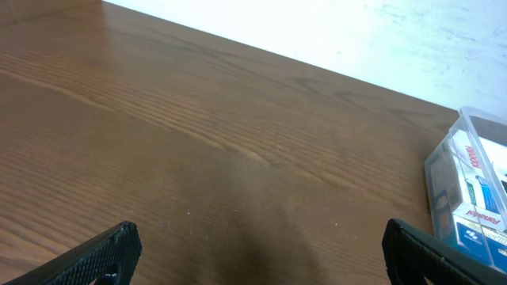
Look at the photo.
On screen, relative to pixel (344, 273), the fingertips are higher.
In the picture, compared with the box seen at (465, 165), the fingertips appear lower.
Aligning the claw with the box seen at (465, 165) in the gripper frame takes 256 millimeters right and 90 millimeters down.
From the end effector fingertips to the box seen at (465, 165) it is 335 millimeters.
